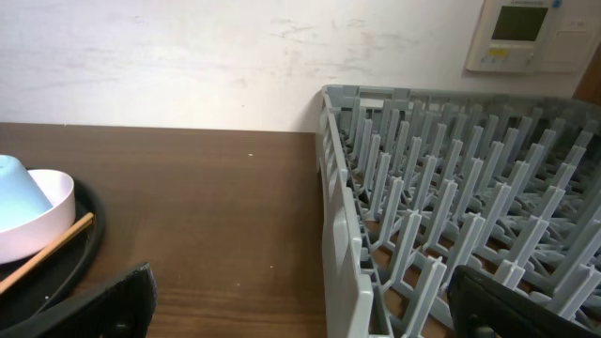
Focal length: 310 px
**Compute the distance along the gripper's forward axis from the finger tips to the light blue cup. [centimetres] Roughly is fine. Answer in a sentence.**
Measured along the approach axis, the fingertips are short of the light blue cup by 19 cm.

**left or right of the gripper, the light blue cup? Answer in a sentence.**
Compared with the jaws, the light blue cup is off to the left.

